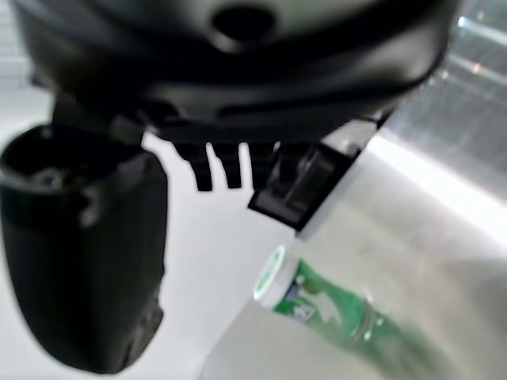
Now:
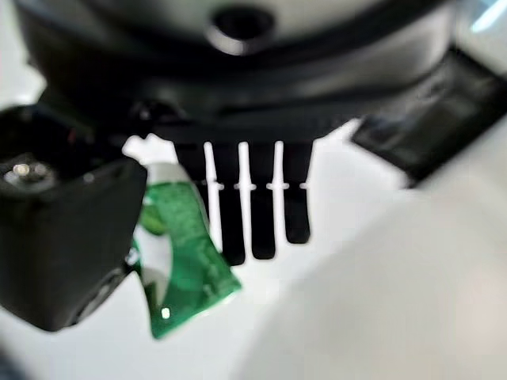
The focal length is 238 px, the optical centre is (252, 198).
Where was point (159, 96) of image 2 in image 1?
on the gripper
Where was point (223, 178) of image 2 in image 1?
moved
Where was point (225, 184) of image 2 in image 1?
moved
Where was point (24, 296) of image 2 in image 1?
on the gripper
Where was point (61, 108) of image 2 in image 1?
on the gripper
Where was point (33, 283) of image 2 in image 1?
on the gripper
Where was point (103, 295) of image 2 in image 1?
on the gripper
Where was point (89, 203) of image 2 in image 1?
on the gripper
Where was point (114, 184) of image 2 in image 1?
on the gripper
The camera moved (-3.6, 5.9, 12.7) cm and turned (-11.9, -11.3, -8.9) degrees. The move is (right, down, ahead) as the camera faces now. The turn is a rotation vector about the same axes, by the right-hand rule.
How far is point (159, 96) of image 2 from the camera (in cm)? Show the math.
Same point in image 1: it moves with the camera, so can't triangulate
Estimated depth: about 5.5 cm
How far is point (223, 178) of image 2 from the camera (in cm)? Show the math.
Same point in image 1: it moved, so can't triangulate
Estimated depth: about 13.8 cm
